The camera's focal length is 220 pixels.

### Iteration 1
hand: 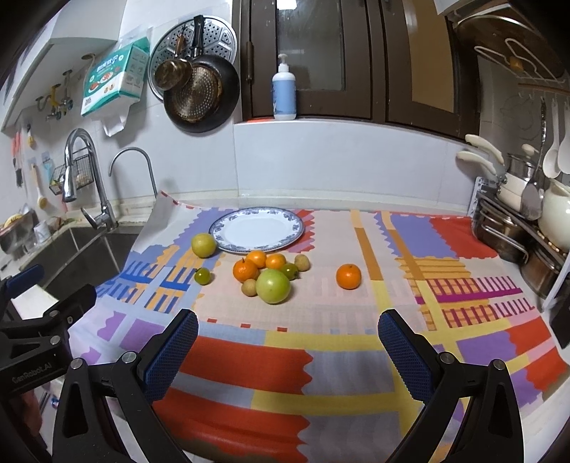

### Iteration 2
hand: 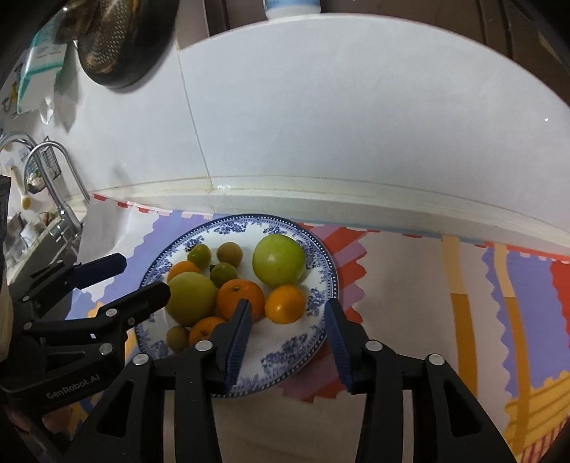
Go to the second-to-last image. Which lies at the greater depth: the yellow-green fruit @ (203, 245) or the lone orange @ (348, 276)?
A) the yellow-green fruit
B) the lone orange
A
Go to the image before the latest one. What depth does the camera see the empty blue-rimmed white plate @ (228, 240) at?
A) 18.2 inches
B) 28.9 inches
A
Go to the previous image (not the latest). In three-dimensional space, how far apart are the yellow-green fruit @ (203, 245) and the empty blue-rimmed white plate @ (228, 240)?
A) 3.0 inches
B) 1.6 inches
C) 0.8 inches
A
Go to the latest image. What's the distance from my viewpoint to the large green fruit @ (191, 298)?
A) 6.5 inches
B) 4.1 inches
A
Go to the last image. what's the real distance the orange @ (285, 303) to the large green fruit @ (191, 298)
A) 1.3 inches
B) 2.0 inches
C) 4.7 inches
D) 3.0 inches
D
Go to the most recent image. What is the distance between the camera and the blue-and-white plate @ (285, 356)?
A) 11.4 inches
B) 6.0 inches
B
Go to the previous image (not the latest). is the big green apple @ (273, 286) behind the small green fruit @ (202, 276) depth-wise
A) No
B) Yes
A
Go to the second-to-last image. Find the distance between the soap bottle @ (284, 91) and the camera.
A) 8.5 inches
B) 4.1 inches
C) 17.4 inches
C
